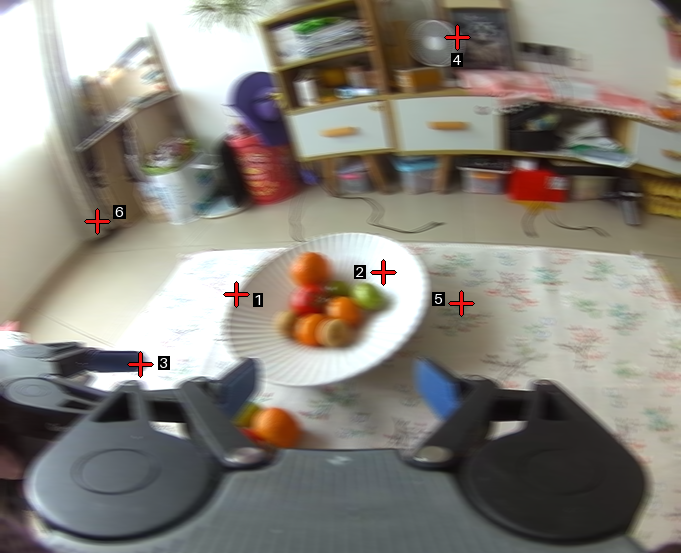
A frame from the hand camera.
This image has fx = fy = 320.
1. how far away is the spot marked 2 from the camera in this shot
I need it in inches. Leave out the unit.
13.1
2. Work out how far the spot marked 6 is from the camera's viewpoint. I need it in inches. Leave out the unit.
65.8
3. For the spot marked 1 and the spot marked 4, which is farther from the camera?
spot marked 4
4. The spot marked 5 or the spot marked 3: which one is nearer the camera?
spot marked 3
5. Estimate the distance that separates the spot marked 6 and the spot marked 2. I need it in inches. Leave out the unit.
86.9
